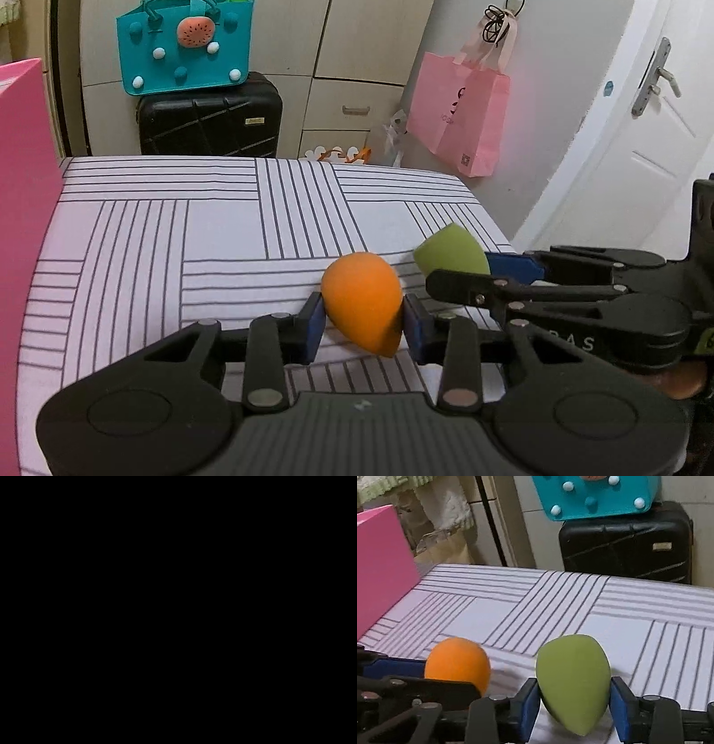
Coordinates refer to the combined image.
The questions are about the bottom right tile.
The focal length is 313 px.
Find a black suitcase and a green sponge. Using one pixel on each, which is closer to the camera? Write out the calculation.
Black suitcase: pixel (626, 543), depth ≈ 74.5 cm
Green sponge: pixel (573, 687), depth ≈ 14.3 cm
Comparison: 14.3 < 74.5
Answer: green sponge
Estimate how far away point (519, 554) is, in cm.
130.8
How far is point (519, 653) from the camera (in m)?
0.22
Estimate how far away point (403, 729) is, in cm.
8.4
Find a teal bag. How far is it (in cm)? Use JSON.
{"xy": [595, 480], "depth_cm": 70.8}
